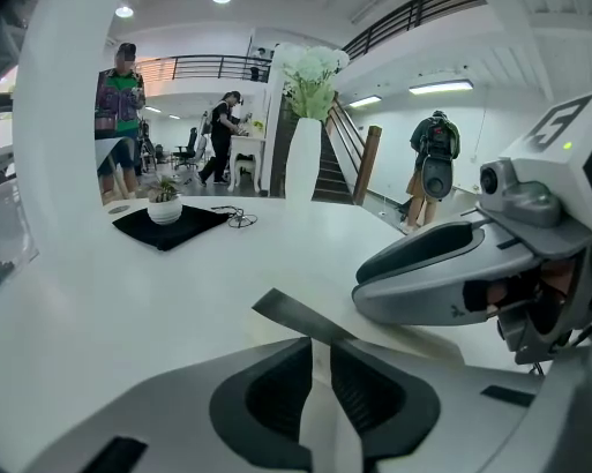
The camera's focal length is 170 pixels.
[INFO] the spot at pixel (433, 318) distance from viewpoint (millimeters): 69
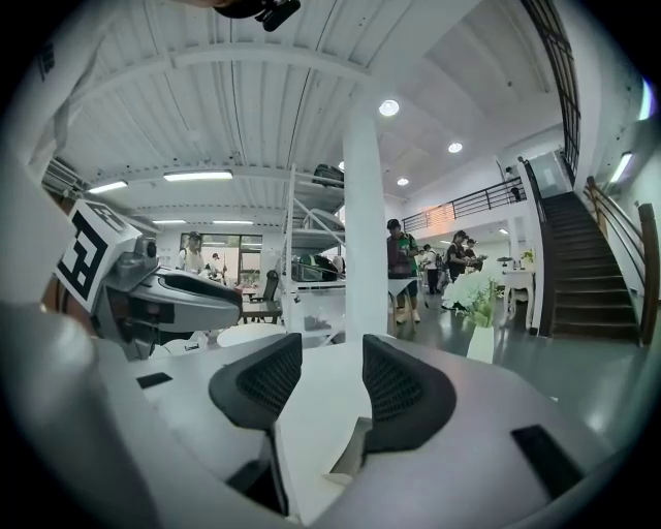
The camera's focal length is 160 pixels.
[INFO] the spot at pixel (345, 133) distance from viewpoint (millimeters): 1263
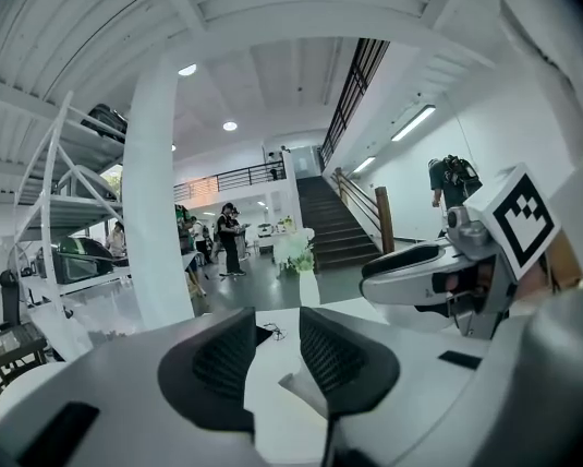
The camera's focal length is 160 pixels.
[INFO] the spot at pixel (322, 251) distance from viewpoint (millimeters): 2981
